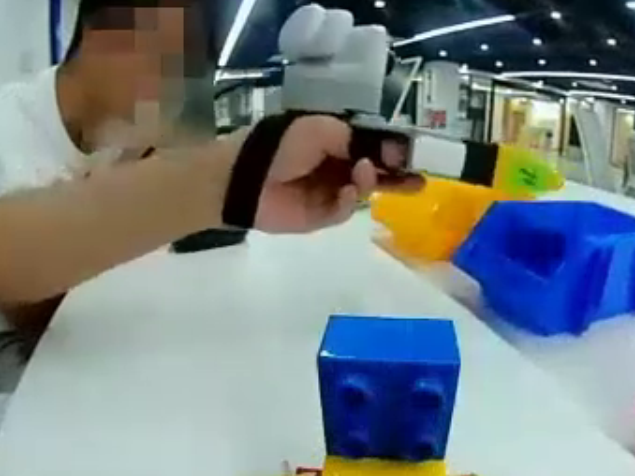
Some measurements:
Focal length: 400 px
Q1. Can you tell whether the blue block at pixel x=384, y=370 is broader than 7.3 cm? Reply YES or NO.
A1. NO

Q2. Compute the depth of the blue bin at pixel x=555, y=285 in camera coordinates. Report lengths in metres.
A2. 0.255 m

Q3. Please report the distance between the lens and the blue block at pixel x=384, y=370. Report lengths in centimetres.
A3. 8.5 cm

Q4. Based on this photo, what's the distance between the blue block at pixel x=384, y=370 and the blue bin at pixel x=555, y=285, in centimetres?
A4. 20.9 cm

